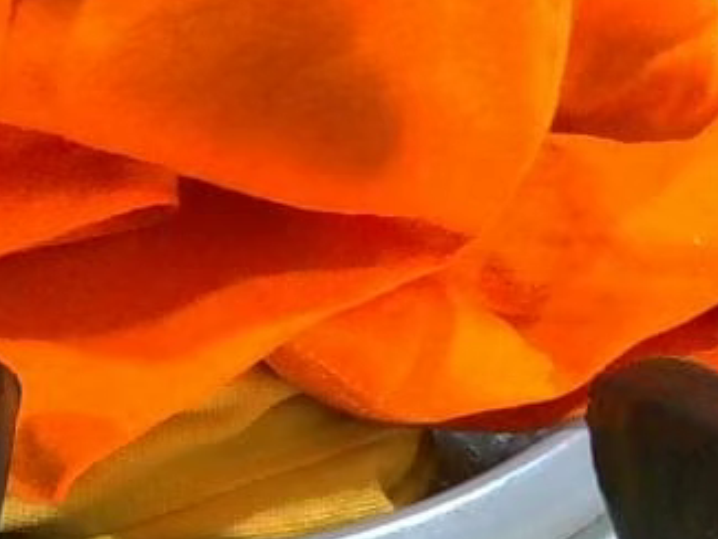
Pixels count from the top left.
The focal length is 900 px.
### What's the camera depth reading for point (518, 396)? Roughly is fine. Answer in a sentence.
The depth is 15 cm.

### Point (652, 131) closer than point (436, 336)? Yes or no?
no

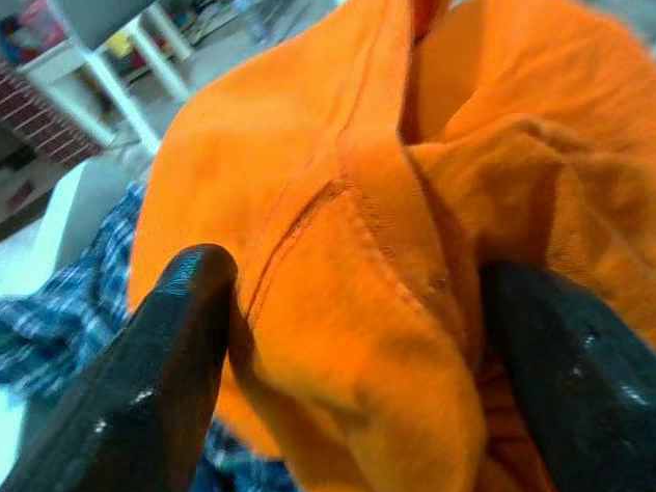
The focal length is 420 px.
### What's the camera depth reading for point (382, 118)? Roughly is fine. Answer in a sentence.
The depth is 10 cm.

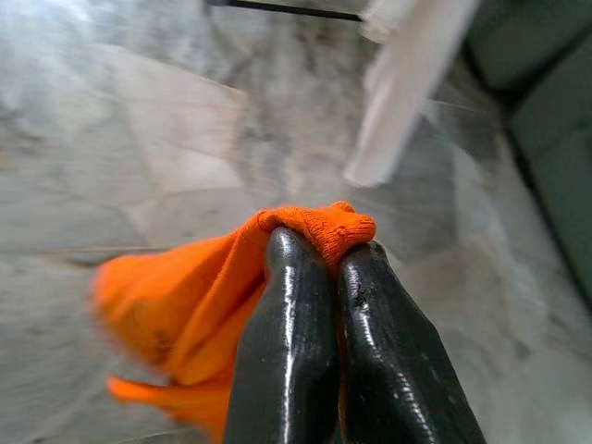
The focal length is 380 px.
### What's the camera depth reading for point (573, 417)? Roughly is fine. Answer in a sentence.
The depth is 86 cm.

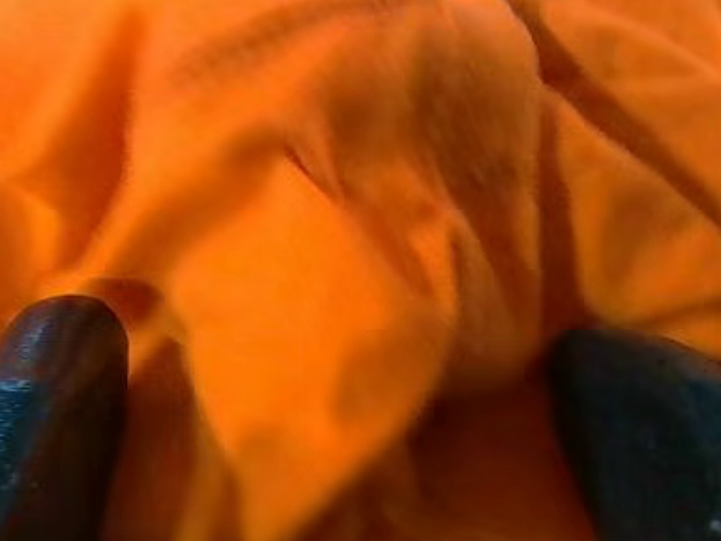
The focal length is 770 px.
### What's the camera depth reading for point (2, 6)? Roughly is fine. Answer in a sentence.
The depth is 10 cm.

